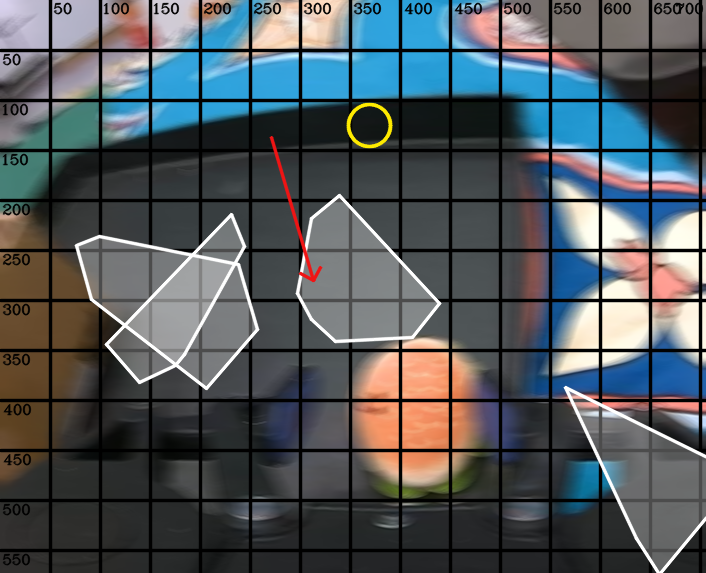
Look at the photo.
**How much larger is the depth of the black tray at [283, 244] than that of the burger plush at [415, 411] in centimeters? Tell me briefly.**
13.3 centimetres more distance.

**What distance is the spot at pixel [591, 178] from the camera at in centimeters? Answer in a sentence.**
It's 22.0 centimetres away.

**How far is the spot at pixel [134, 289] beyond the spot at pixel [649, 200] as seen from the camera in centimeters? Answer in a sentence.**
That's about 7.7 centimetres.

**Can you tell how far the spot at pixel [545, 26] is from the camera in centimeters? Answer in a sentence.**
Its depth is about 37.4 centimetres.

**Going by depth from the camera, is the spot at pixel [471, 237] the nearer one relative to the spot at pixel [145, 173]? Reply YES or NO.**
YES.

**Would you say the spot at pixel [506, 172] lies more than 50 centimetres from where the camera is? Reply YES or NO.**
NO.

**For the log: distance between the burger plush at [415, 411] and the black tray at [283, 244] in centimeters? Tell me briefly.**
Looks like 15.7 centimetres.

